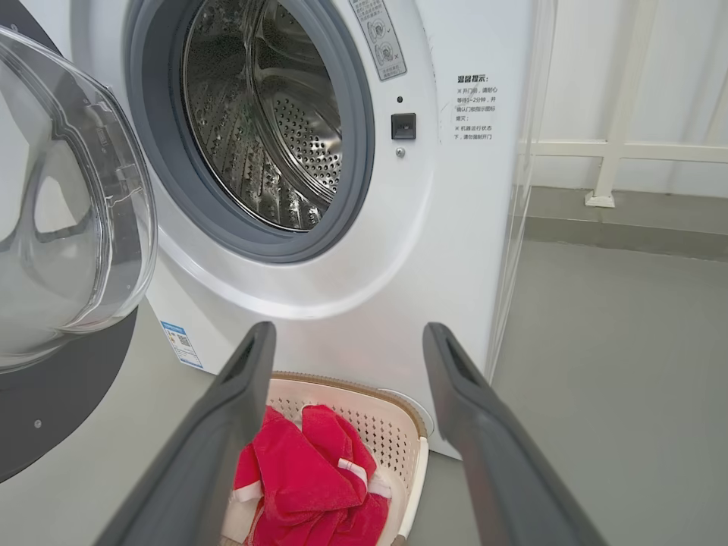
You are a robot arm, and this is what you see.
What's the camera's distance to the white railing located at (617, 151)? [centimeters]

99.2 cm

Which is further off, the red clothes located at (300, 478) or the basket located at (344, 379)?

the basket

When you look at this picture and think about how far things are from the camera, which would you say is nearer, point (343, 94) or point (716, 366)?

point (343, 94)

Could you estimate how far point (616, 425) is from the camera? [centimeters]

59.2 cm

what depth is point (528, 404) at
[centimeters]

63.4 cm

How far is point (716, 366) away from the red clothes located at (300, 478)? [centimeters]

73.2 cm

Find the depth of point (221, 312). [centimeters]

58.2 cm

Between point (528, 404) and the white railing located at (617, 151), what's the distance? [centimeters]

74.5 cm

